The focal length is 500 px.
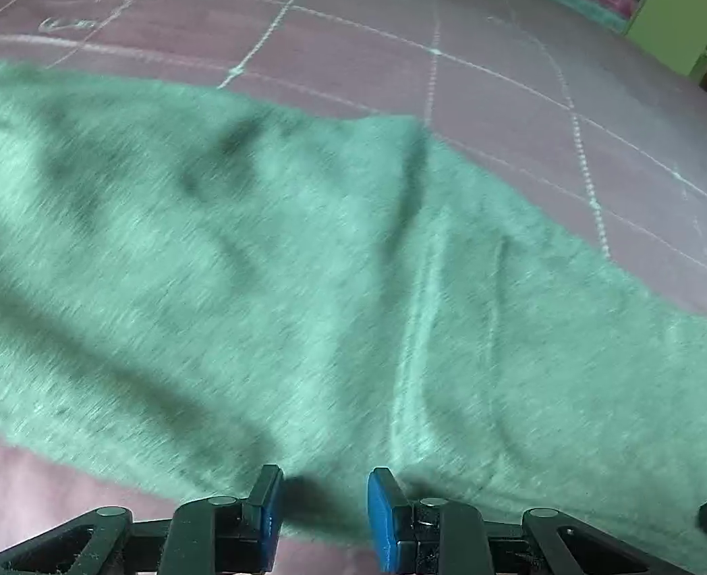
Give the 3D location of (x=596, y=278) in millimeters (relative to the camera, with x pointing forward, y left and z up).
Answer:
(296, -155, 10)

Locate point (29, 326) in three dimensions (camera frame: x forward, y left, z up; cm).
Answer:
(15.6, 11.7, -1.1)

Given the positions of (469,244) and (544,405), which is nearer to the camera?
(544,405)

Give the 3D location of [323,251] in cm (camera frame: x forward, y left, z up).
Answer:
(23.8, 1.4, 1.7)

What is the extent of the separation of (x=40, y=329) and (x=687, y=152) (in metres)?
0.74

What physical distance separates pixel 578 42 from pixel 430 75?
54.2 centimetres

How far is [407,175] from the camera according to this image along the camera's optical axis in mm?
291

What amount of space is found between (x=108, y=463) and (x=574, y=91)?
1.990ft

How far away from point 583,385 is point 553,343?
2.7cm

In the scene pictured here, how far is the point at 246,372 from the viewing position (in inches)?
7.37

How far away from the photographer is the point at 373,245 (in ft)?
0.81

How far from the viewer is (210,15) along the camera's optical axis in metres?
0.41

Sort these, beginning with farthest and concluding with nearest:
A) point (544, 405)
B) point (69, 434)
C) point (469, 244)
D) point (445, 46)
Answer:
point (445, 46)
point (469, 244)
point (544, 405)
point (69, 434)

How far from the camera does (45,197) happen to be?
20.2 centimetres

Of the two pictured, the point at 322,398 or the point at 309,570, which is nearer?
the point at 309,570

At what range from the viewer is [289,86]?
358mm

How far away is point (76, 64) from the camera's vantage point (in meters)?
0.32

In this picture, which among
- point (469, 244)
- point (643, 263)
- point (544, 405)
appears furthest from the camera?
point (643, 263)

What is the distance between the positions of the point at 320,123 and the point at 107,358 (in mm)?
201

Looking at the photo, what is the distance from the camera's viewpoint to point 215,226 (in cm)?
22.8

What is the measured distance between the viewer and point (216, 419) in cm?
17.0

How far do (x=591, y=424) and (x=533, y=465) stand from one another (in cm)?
4.8
